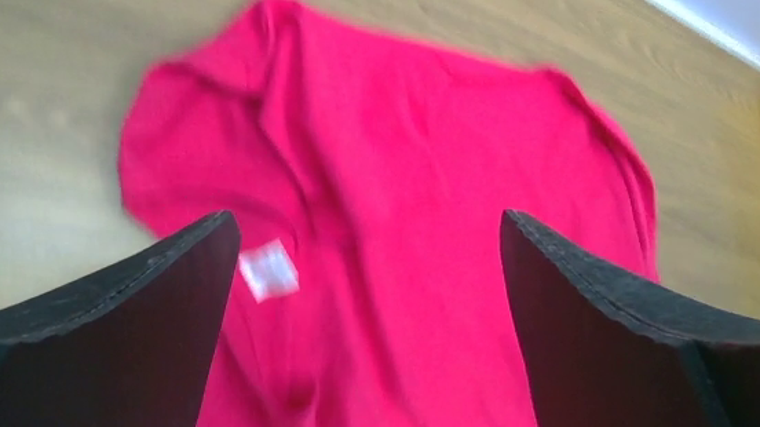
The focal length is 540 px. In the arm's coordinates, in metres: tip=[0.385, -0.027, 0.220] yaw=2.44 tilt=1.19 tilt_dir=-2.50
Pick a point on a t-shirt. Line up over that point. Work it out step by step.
T-shirt: pixel (368, 154)
Where the gripper would land: (216, 262)
Offset right in the image ≈ 0.097 m
Offset up in the image ≈ 0.076 m
Image right, in the arm's axes = (cos(yaw), sin(yaw)) = (cos(2.44), sin(2.44)) = (-0.764, 0.645)
Image up, in the arm's axes = (-sin(yaw), cos(yaw)) = (-0.645, -0.764)
Move = offset right × image right + offset up × image up = 0.097 × (-0.764, 0.645) + 0.076 × (-0.645, -0.764) = (-0.123, 0.005) m
Target = tip + move = (0.385, -0.027) + (-0.123, 0.005) = (0.262, -0.022) m
Distance to move = √((-0.123)² + 0.005²) = 0.123 m
Lined up before the move (within 0.02 m)? 0.123 ≥ 0.02, so no
